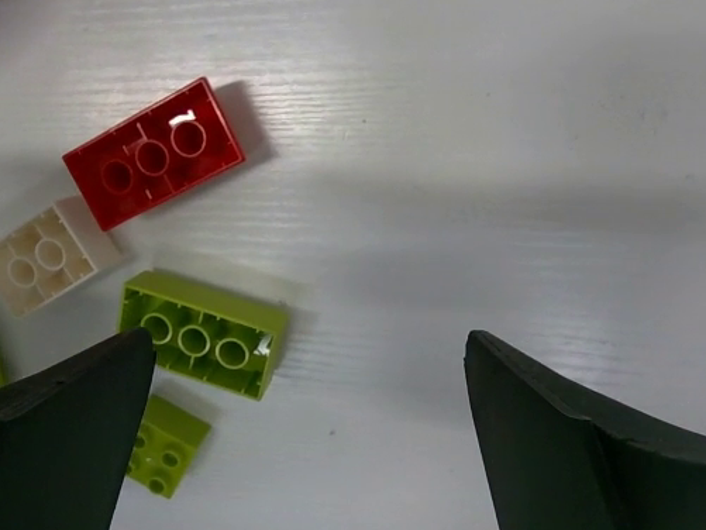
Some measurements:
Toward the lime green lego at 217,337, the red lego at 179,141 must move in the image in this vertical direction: down.
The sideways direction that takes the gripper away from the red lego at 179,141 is right.
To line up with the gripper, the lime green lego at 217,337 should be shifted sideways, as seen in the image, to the right.
